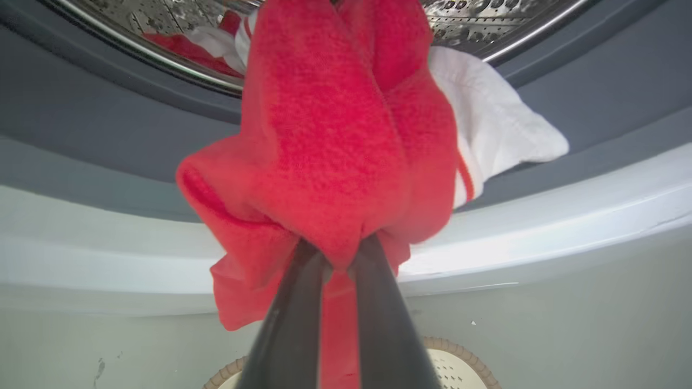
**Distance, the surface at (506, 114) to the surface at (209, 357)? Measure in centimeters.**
44.8 cm

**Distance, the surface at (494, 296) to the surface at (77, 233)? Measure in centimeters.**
53.0 cm

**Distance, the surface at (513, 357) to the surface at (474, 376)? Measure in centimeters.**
20.1 cm

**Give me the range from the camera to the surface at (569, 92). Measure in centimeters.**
13.4 cm

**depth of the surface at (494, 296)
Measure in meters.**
0.446 m

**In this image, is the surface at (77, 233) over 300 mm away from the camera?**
no

